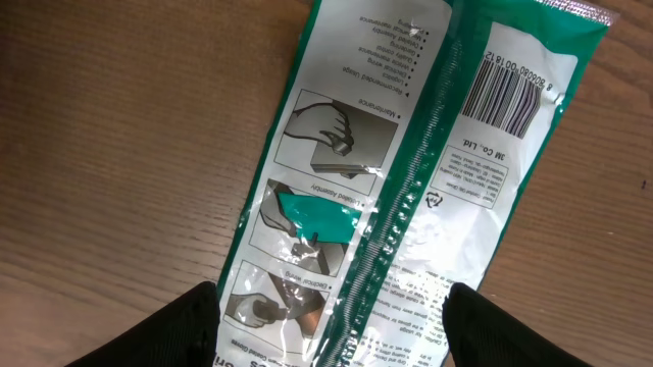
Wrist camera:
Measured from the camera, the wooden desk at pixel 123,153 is 18 centimetres away.
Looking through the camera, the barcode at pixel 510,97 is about 16 centimetres away.
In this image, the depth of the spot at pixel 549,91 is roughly 16 centimetres.
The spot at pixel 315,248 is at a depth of 17 centimetres.
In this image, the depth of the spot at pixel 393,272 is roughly 17 centimetres.
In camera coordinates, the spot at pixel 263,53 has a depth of 17 centimetres.
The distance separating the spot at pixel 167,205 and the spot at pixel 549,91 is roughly 20 centimetres.
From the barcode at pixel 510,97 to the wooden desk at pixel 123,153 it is 20 centimetres.
